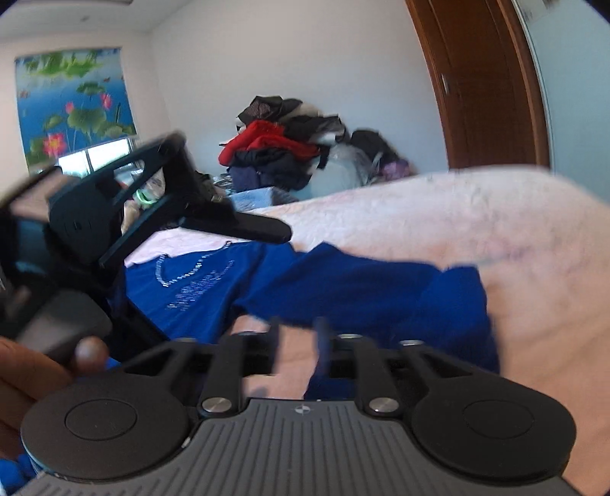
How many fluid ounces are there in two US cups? There are 16 US fluid ounces in two US cups.
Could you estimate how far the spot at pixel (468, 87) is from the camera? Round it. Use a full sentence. The spot at pixel (468, 87) sits 5 feet from the camera.
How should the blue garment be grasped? Gently pinch an edge of the fabric.
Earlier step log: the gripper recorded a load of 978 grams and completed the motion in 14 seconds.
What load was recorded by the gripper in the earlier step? 978 grams
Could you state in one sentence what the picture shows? The picture shows a hand-held gripper in front of a blue garment laid on a pale surface, with a pile of clothes in the background.
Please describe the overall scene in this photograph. A dark gripper held by a hand appears in the foreground, above a pale pinkish surface on which a blue garment is spread. Behind it, a heap of assorted clothes is piled up in a room with light walls. A picture of pink flowers and green leaves hangs on the left, and a brown door stands on the right.
